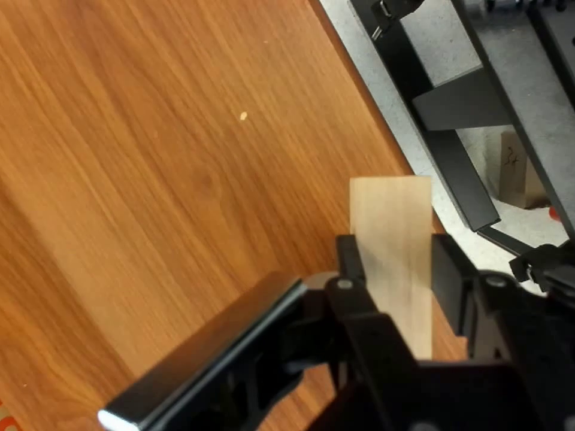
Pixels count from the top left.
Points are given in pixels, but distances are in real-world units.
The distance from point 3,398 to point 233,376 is 0.335 m.
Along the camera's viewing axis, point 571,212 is 0.313 m out.
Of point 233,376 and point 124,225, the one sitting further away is point 124,225.
